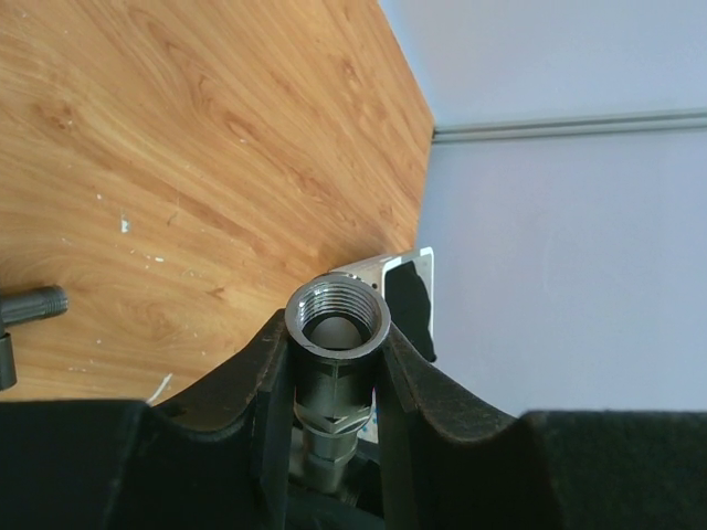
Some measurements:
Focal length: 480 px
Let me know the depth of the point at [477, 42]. Roughly 78.7 cm from the viewpoint.
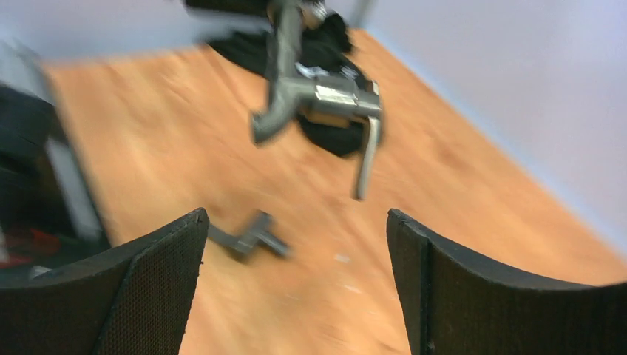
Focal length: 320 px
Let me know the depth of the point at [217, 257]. Roughly 37.3 cm from the viewpoint.
